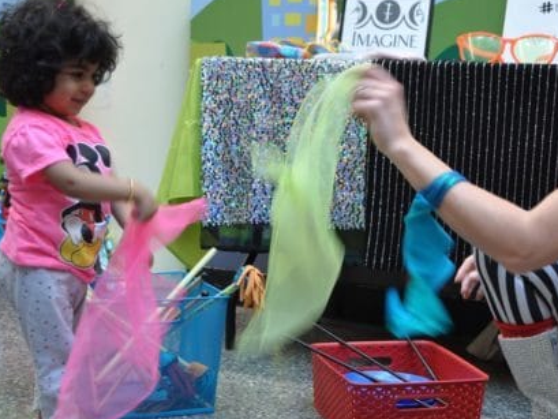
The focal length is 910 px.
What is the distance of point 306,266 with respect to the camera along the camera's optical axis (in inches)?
58.0

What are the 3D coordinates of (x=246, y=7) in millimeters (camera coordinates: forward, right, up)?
(3296, -117, 728)

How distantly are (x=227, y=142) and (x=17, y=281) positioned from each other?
0.80 meters

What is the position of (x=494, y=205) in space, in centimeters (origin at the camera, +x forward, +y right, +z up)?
(110, 26, 1)

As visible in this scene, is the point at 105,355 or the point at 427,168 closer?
the point at 427,168

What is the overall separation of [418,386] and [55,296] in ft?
2.55

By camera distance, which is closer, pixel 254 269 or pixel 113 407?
pixel 113 407

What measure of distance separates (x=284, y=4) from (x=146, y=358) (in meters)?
1.83

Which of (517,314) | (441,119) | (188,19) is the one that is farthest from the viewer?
(188,19)

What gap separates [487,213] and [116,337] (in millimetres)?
870

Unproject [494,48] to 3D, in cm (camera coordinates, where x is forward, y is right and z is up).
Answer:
(256, 62, 46)

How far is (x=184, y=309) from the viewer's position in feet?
6.95

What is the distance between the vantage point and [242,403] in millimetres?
2222

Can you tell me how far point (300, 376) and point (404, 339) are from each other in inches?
12.4

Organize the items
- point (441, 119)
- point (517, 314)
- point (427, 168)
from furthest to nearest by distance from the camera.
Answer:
point (441, 119) > point (517, 314) > point (427, 168)

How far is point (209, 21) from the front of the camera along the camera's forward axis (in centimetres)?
339

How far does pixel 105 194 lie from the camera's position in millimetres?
1719

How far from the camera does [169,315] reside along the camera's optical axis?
2069 mm

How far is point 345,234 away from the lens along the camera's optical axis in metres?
2.49

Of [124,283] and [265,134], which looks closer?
[124,283]

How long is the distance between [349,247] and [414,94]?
0.50 m

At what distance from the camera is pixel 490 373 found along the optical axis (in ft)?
8.06

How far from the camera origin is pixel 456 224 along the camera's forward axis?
1125 millimetres
